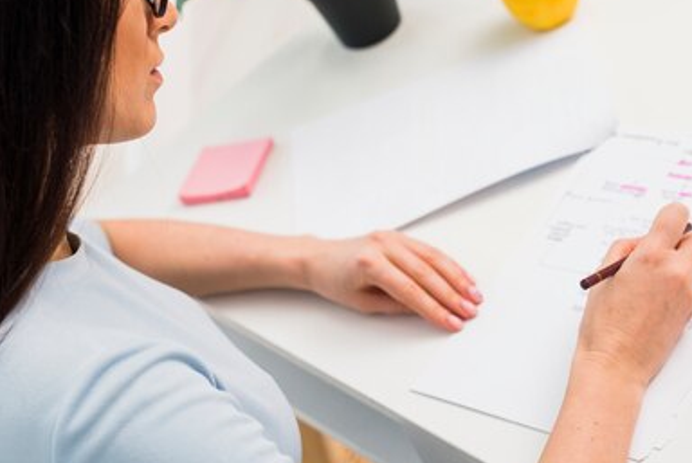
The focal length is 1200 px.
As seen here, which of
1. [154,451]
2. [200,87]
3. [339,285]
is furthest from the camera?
[200,87]

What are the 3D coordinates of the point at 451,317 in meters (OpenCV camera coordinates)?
(0.10, 0.08, 1.11)

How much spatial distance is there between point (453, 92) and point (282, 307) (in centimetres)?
35

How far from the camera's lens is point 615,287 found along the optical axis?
3.24 ft

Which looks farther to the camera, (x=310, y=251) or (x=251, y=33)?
(x=251, y=33)

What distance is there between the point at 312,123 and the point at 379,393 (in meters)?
0.49

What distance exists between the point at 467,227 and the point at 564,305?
0.18m

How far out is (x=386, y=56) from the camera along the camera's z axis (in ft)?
5.03

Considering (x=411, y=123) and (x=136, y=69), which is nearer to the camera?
(x=136, y=69)

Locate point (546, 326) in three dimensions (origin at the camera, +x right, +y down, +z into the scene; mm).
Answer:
(179, 85, 1068)

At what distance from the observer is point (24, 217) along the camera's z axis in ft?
2.82

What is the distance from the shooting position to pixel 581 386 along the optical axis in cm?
94

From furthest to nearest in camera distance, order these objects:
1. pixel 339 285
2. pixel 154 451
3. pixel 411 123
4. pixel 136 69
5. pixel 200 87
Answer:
pixel 200 87
pixel 411 123
pixel 339 285
pixel 136 69
pixel 154 451

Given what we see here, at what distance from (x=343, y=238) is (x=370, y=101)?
26 cm

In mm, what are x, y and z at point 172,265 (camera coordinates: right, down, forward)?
(-183, 36, 1275)

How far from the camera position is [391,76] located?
1.49 meters

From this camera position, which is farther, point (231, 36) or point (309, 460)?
point (231, 36)

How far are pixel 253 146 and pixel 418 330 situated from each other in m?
0.43

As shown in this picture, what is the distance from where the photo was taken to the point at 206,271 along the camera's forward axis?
1259 mm

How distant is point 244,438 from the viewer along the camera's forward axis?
84 centimetres

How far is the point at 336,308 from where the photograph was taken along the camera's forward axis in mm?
1209

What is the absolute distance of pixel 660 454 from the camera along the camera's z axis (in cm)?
92

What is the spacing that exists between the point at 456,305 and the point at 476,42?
470mm
